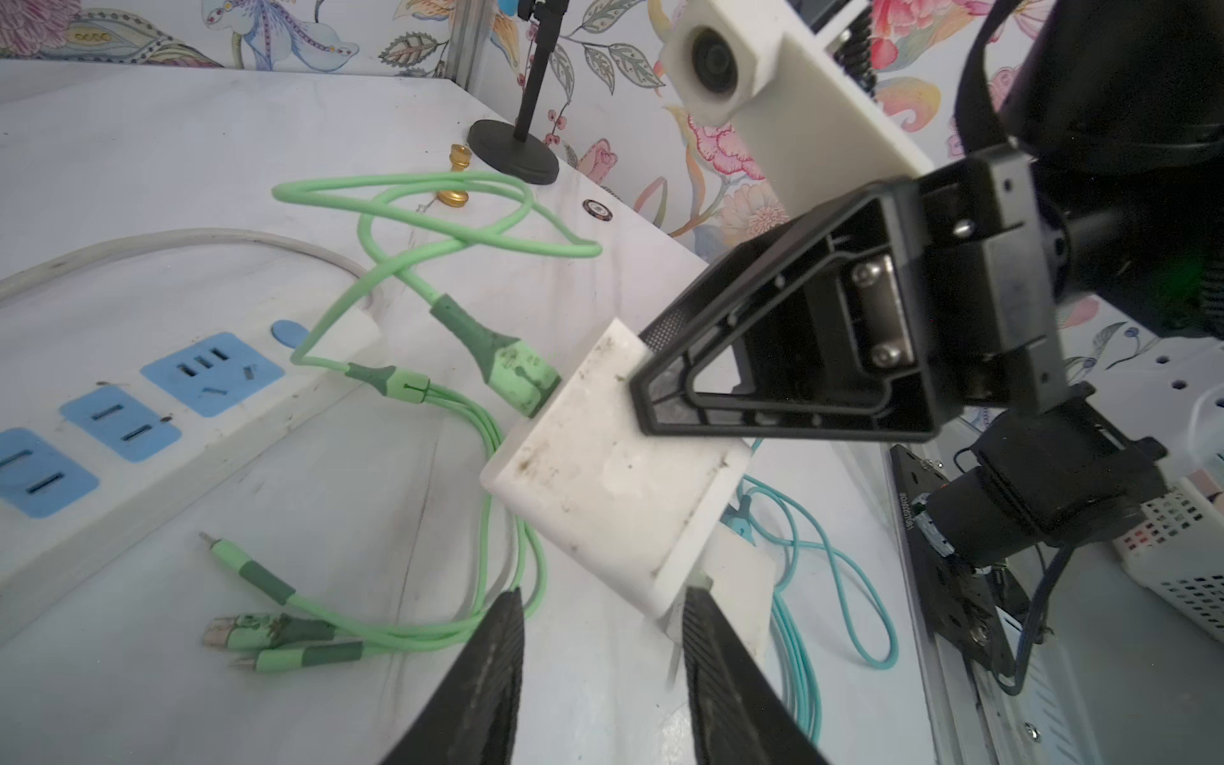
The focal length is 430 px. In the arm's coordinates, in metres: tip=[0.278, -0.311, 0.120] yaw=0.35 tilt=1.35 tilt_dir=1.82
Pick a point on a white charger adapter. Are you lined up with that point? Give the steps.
White charger adapter: at (597, 456)
Going straight down, the gripper lands at: (482, 734)
Offset right in the image ~ -0.010 m, ignoring height (the point only appears right of the landing spot because of the viewpoint)
Offset up in the image ~ 0.026 m
Image right, in the arm's axes = (cos(yaw), sin(yaw)) = (cos(0.35), sin(0.35)) = (0.939, 0.343)
Image up, in the arm's axes = (-sin(yaw), cos(yaw)) = (-0.343, 0.939)
Move = offset right * image right + offset up * image up = -0.010 * (0.939, 0.343) + 0.026 * (-0.343, 0.939) = (-0.018, 0.021) m
New position = tip + move = (0.278, -0.311) + (-0.018, 0.021) = (0.260, -0.290) m
Length of the move = sqrt((-0.018)**2 + 0.021**2) = 0.028 m
Lined up (within 0.02 m)? 0.028 >= 0.02, so no
